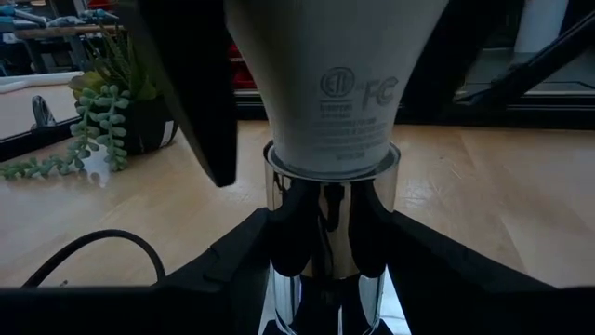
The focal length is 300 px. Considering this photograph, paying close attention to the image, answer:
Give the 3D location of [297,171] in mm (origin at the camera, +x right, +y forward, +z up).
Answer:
(-1, 85, 0)

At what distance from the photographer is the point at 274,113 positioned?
81 mm

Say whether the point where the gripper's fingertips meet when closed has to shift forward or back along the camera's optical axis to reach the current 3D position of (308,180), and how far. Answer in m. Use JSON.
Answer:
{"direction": "back", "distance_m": 0.028}

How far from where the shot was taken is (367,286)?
96mm

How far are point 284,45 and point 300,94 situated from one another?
0.012 metres

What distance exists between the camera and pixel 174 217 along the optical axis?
20.2cm

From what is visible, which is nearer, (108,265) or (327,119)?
(327,119)

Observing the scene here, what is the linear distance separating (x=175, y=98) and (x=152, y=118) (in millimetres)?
258

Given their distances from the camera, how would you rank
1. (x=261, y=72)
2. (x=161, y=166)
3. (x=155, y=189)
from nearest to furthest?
(x=261, y=72) < (x=155, y=189) < (x=161, y=166)

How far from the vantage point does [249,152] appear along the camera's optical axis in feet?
0.972

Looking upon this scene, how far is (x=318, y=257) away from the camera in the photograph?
0.292 ft

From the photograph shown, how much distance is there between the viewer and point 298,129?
0.256 feet

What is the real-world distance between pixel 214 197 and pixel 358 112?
0.562 feet

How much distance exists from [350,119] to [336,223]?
3.0cm

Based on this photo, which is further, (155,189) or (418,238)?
(155,189)

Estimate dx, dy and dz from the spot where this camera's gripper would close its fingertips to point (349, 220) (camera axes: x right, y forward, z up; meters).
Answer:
(0.004, -0.025, 0.005)

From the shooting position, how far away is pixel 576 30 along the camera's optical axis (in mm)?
251

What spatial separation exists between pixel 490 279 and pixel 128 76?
0.305m

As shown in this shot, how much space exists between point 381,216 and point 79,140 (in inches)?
11.69

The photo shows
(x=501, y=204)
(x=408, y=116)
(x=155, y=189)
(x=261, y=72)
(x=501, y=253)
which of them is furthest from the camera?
(x=408, y=116)

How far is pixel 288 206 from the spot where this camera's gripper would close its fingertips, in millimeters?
28

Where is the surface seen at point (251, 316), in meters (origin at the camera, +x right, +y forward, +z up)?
(-0.012, 0.076, -0.037)

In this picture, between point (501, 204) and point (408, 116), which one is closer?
point (501, 204)

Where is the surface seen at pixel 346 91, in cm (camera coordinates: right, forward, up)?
(1.1, 6.9, 1.8)

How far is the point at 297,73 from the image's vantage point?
0.068m

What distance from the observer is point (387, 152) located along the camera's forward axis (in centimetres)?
9.0

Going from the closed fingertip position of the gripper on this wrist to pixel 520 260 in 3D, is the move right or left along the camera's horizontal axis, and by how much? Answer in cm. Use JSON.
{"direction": "right", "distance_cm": 9.8}
